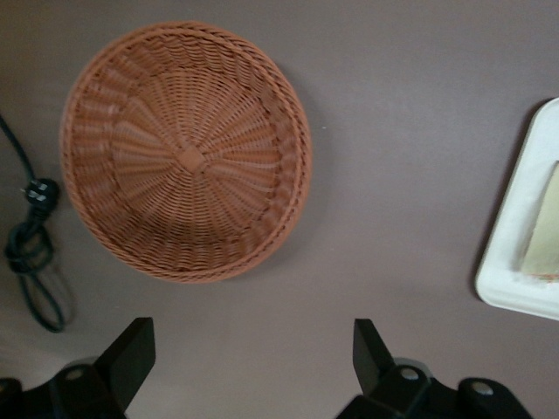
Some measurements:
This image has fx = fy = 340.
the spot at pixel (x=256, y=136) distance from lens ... 41.1 cm.
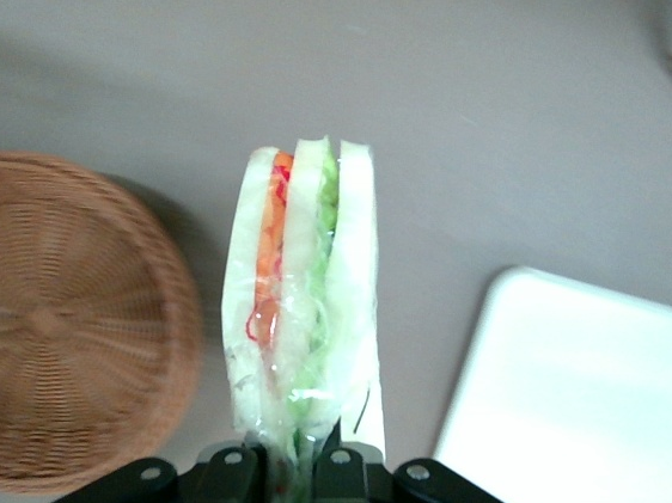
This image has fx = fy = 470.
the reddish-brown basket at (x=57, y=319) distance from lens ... 41.7 cm.
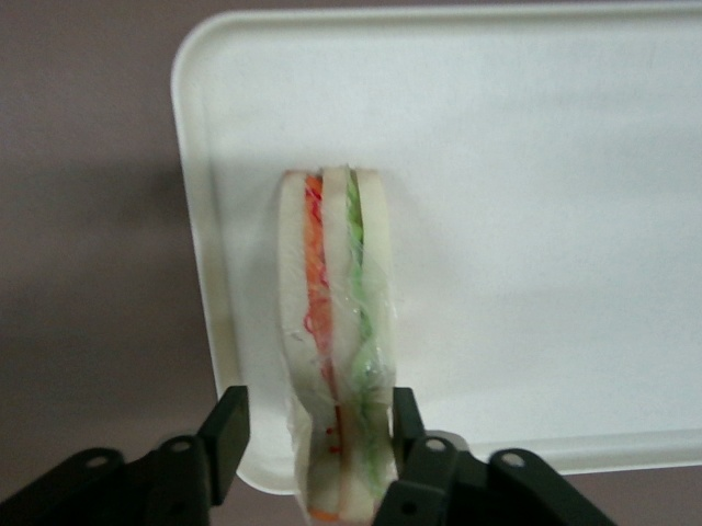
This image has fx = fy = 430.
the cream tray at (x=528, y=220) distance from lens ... 22.8 cm.
